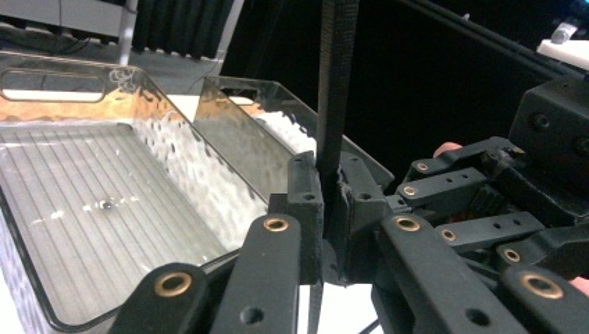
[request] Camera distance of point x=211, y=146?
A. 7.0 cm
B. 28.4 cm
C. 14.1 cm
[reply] B
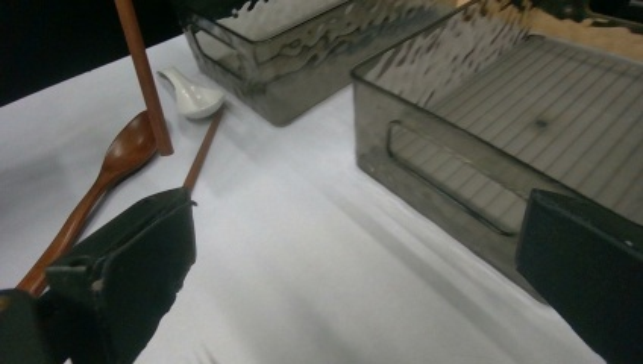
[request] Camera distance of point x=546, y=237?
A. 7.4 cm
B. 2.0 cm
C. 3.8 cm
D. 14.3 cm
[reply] A
